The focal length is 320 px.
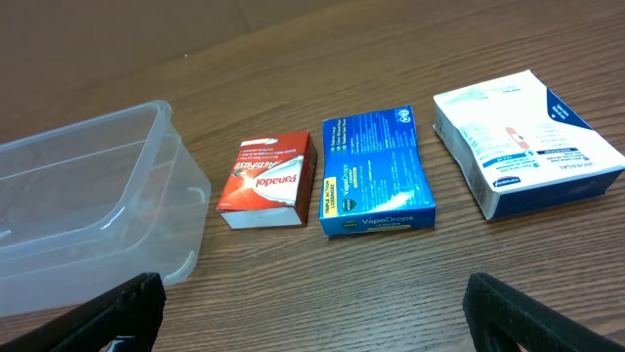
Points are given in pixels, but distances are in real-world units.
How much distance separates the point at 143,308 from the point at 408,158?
0.20 metres

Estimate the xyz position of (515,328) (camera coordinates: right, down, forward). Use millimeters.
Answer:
(47, 35, 71)

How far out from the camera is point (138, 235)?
214mm

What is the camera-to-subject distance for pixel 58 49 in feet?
1.88

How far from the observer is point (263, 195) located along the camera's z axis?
0.849 ft

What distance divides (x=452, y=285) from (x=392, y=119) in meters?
0.14

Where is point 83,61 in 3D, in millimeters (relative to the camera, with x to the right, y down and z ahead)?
(-427, -214, 592)

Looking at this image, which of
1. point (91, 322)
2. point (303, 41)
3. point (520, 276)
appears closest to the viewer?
point (91, 322)

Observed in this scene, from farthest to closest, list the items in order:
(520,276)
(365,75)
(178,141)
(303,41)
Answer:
(303,41) → (365,75) → (178,141) → (520,276)

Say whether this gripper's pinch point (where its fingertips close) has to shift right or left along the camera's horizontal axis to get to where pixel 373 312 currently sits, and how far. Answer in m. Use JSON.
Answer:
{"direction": "right", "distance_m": 0.042}

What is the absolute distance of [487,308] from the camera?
82 millimetres

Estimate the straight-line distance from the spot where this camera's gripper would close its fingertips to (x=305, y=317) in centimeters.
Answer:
13.8

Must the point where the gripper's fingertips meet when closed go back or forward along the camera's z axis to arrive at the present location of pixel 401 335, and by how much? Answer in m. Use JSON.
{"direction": "forward", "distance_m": 0.099}

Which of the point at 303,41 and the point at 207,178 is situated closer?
the point at 207,178

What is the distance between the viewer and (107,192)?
0.35 metres

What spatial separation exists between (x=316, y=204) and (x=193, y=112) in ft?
0.85

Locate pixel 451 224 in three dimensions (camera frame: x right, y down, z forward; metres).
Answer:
(0.104, 0.036, 0.231)

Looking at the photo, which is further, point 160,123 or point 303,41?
point 303,41

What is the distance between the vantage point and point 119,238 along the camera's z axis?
7.99 inches

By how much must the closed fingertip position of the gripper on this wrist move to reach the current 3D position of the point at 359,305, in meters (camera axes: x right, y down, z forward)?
(0.034, 0.053, 0.118)

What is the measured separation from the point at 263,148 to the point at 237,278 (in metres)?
0.12

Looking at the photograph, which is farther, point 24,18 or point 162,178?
point 24,18

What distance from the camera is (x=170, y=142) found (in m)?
0.27

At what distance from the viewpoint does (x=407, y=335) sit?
0.633ft

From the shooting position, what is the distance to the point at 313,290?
0.23 m

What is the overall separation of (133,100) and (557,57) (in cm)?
58.2

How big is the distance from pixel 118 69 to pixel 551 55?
686mm
